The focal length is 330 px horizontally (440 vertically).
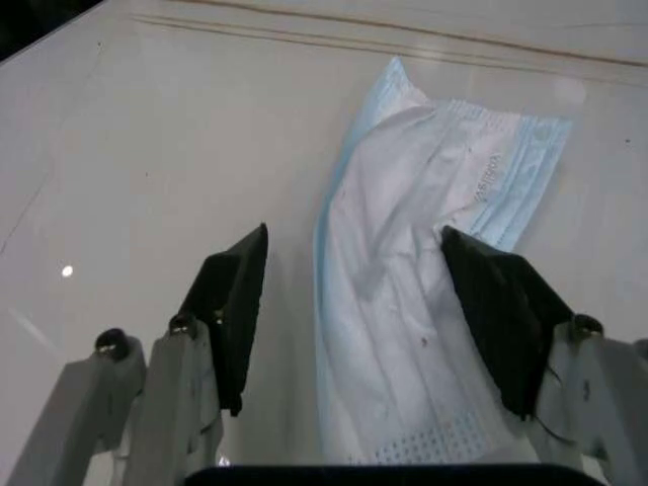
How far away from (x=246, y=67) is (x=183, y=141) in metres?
0.057

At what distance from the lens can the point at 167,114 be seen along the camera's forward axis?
180mm

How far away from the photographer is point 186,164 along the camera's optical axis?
0.519 feet

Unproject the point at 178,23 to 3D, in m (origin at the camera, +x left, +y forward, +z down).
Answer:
(0.099, 0.234, -0.116)

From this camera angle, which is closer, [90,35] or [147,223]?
[147,223]

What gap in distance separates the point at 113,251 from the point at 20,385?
1.75 inches

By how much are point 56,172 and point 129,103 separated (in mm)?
47

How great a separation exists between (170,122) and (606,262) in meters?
0.200

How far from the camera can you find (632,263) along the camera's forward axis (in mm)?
116

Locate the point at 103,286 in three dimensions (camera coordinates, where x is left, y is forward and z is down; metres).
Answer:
(0.083, 0.127, 0.013)

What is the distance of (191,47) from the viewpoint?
0.707 ft

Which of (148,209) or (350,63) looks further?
(350,63)

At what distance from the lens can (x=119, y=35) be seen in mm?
230

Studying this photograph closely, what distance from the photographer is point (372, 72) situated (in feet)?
0.617

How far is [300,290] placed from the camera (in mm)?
125

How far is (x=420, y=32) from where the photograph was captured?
0.680ft

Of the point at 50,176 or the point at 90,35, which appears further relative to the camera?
the point at 90,35
